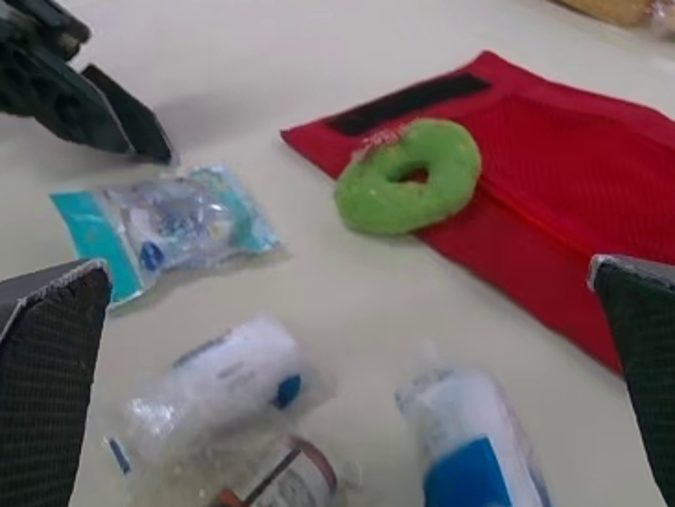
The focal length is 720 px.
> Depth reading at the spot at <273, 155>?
400 millimeters
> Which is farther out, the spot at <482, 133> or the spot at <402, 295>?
the spot at <482, 133>
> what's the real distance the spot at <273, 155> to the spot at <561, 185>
152 millimeters
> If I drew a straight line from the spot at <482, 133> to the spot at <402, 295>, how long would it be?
139 millimeters
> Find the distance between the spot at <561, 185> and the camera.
370 millimeters
